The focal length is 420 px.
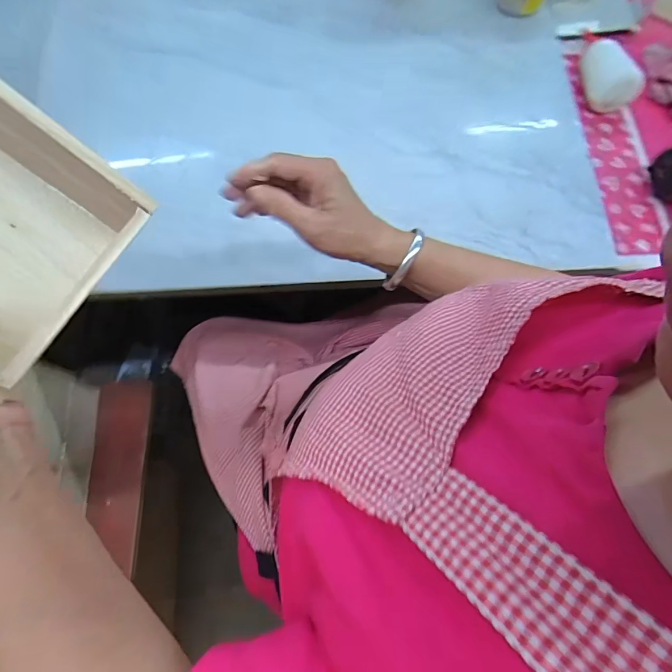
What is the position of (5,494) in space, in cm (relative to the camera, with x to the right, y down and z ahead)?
(-15.8, 7.6, 19.9)

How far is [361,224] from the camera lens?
356mm

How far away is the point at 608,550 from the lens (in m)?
0.128

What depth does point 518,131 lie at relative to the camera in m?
0.604

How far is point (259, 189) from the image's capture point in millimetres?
355

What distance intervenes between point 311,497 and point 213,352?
414 millimetres

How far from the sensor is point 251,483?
44.9 cm

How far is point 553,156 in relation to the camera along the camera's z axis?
59.6cm

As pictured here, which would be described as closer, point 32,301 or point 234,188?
point 32,301

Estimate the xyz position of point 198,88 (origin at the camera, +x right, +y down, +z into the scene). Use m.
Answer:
(-0.218, -0.393, 0.662)

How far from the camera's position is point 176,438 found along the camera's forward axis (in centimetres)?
103.3

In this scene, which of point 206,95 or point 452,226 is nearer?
point 452,226

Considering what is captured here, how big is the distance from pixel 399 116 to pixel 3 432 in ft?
1.953

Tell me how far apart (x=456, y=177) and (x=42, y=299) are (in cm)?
50.8

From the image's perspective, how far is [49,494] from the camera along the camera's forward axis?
0.724 feet

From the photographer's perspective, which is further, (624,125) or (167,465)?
(167,465)

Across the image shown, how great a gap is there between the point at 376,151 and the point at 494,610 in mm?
578

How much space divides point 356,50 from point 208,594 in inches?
44.15

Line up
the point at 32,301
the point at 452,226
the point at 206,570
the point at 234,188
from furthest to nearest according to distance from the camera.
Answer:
the point at 206,570
the point at 452,226
the point at 234,188
the point at 32,301

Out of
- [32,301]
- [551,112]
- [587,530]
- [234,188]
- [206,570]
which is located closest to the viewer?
[587,530]

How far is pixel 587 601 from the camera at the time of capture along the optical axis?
4.77 inches

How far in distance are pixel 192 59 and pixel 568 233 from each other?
2.034 ft

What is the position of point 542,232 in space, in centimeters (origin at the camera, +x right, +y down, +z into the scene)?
(27.4, -13.6, 55.1)
